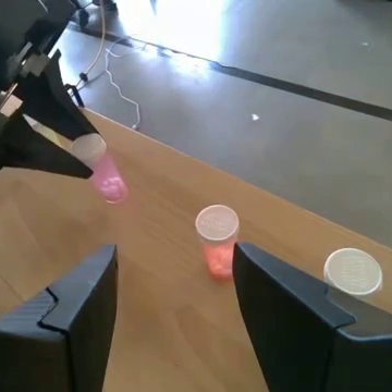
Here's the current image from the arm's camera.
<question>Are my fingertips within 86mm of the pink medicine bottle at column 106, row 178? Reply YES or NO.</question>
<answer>NO</answer>
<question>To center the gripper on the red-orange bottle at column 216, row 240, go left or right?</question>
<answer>right</answer>
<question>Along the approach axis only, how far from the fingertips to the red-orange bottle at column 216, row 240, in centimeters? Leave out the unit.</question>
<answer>9</answer>
